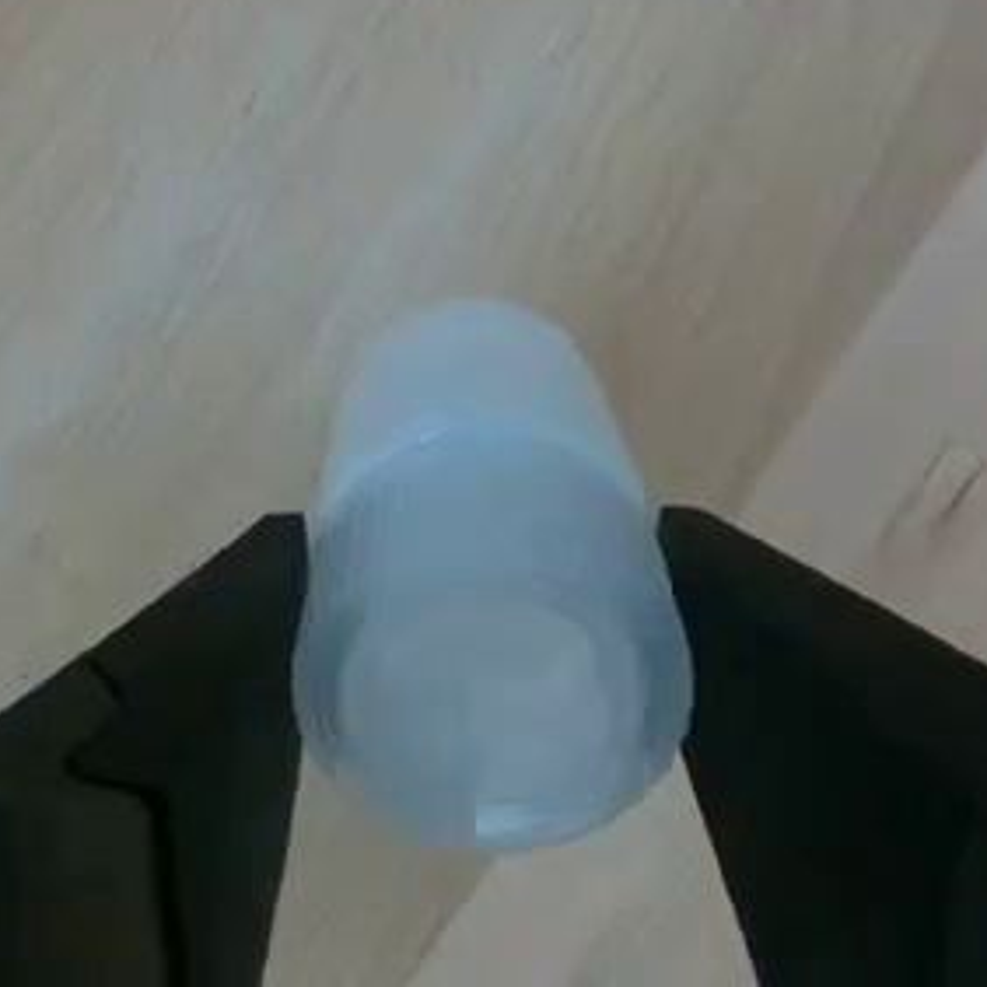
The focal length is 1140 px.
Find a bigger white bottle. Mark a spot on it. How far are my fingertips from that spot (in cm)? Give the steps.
Where the fingertips would meet: pixel (480, 567), depth ~ 11.0 cm
Bigger white bottle: pixel (491, 656), depth ~ 8.7 cm
Forward = object depth - fingertip depth = 8.7 - 11.0 = -2.3 cm
Right of the fingertips ~ -0.1 cm
Down from the fingertips ~ 0.3 cm
Straight-line distance = sqrt(forward**2 + right**2 + down**2) = sqrt((-2.3)**2 + (-0.1)**2 + 0.3**2) = 2.3 cm
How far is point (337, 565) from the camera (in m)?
0.092
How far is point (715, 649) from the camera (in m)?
0.089
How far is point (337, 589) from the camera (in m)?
0.090
